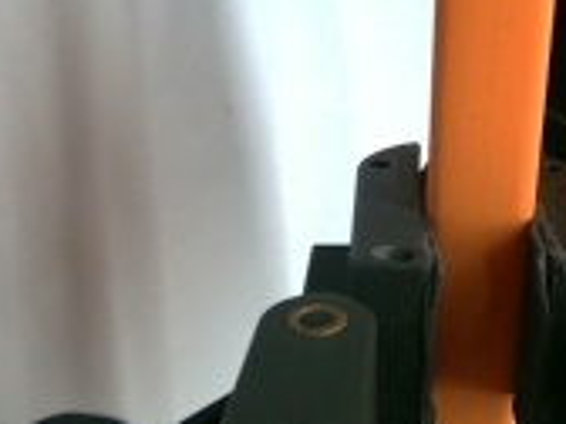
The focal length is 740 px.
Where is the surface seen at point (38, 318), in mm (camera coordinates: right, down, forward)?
(-44, 19, 145)

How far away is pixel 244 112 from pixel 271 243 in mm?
39

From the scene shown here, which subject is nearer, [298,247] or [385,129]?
[298,247]

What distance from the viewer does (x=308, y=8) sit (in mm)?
257

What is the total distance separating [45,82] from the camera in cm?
15.2

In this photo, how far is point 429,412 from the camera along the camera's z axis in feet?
0.28

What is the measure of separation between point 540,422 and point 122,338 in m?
0.10

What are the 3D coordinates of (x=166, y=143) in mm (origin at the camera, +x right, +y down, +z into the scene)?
(-27, -17, 182)

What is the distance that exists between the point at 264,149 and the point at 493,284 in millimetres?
144

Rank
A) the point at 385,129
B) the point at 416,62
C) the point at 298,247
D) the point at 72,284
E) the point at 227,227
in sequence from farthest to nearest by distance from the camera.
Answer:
1. the point at 416,62
2. the point at 385,129
3. the point at 298,247
4. the point at 227,227
5. the point at 72,284

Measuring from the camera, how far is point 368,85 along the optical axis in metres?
0.29

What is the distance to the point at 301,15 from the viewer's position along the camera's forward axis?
0.25 metres

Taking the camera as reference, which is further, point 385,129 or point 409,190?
point 385,129

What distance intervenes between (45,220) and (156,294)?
35mm

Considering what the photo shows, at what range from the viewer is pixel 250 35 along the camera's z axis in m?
0.22

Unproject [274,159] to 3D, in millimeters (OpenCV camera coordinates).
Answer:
(-2, -16, 225)

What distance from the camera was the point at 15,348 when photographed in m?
0.14

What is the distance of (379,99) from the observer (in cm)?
30.2

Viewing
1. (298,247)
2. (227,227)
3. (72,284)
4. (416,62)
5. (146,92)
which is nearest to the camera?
(72,284)

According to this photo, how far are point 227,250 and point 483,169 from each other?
12.6cm

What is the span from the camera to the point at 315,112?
25.1 cm

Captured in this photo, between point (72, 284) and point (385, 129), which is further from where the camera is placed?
point (385, 129)

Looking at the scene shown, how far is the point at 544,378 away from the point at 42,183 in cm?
10.6
